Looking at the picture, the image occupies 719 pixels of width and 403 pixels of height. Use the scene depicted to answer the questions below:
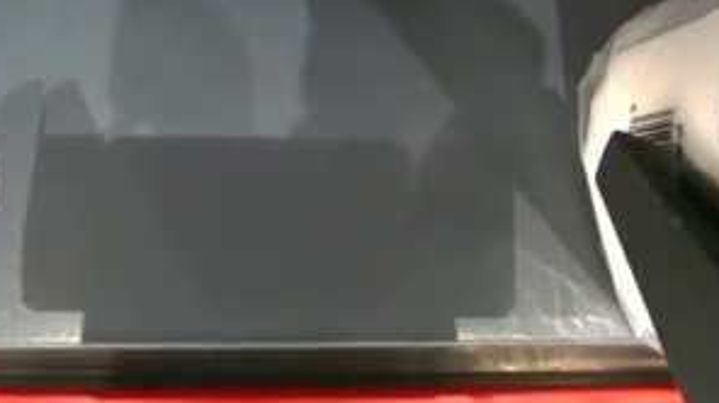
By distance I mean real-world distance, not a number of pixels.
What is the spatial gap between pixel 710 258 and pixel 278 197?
0.265 feet

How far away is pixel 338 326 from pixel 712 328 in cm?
7.4

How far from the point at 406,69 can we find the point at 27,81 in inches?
3.01

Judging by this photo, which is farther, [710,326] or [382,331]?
[382,331]

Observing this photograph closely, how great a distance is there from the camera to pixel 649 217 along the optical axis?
11.6 centimetres

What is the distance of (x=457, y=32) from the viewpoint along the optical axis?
16.4cm

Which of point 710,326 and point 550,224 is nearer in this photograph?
point 710,326

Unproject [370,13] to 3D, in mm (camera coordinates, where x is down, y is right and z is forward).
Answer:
(-38, 1, 162)

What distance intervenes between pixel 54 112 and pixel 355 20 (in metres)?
0.06

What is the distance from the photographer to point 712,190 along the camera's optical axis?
11.4 cm

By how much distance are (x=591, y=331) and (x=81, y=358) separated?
0.331 ft

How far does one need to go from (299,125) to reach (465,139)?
33mm

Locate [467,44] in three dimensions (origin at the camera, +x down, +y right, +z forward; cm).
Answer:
(-3.1, 2.1, 16.4)

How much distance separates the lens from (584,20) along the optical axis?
0.17 metres

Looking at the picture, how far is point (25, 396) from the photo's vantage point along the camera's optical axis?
5.93 inches

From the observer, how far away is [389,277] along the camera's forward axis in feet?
0.53

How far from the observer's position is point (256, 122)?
6.23 inches

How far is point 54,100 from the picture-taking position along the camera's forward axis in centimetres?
15.3

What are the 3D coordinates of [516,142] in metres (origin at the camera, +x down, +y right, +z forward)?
(-0.012, 0.030, 0.165)

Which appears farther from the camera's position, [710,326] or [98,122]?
[98,122]

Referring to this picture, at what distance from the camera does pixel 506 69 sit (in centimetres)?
16.5
